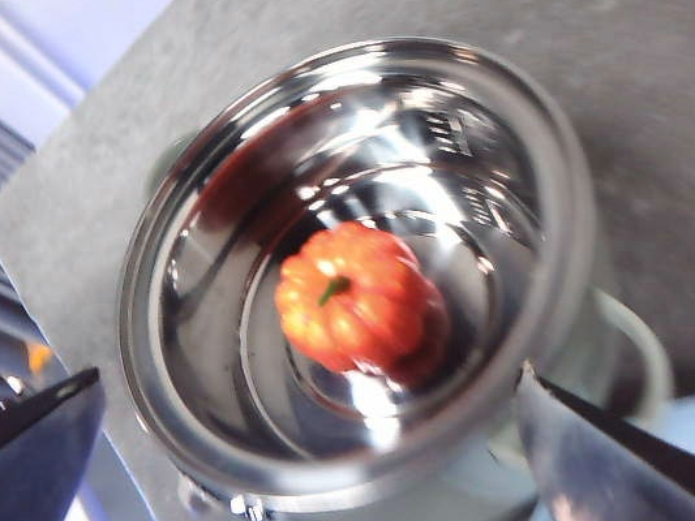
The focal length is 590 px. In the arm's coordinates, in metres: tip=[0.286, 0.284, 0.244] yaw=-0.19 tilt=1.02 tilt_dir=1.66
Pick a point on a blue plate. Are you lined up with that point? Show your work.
Blue plate: at (690, 422)
Spot straight below the gripper: (429, 493)
Offset right in the picture ~ 0.106 m
Offset up in the picture ~ 0.043 m
Picture right, in the arm's axes = (cos(yaw), sin(yaw)) = (cos(-0.19), sin(-0.19)) = (0.982, -0.189)
Picture up, in the arm's axes = (-sin(yaw), cos(yaw)) = (0.189, 0.982)
Move = offset right * picture right + offset up * picture up = 0.106 * (0.982, -0.189) + 0.043 * (0.189, 0.982) = (0.112, 0.022) m
Target = tip + move = (0.286, 0.284) + (0.112, 0.022) = (0.398, 0.306) m
Distance to move = sqrt(0.112**2 + 0.022**2) = 0.114 m
Lined up (within 0.02 m)? 0.114 >= 0.02, so no
